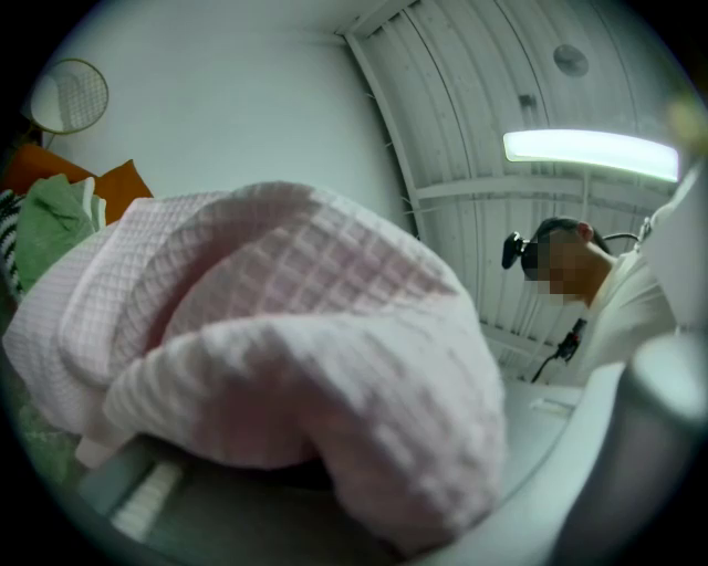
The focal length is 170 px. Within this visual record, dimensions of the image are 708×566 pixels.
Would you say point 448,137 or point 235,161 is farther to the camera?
point 448,137

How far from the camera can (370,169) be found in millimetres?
1541

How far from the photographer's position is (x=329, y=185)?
1362 mm

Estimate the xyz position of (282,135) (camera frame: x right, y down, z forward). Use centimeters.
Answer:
(-59.6, -119.1, 102.1)

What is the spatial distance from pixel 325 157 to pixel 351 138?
0.37 meters

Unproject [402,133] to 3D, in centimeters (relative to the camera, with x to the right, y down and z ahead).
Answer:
(48.3, -159.2, 139.0)

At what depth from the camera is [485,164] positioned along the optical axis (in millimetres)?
1149

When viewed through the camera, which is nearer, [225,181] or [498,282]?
[225,181]

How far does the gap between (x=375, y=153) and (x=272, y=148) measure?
1050 millimetres

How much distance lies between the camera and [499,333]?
2011mm

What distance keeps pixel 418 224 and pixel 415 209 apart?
0.20 metres

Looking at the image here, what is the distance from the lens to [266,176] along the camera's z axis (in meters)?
1.06

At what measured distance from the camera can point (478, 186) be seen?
3.785 ft

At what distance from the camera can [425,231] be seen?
1.93 m

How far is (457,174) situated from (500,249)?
3.134 feet

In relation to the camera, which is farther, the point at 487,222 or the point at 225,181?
the point at 487,222

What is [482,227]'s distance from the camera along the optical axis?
1550 millimetres

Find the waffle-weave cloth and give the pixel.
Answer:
(288, 354)
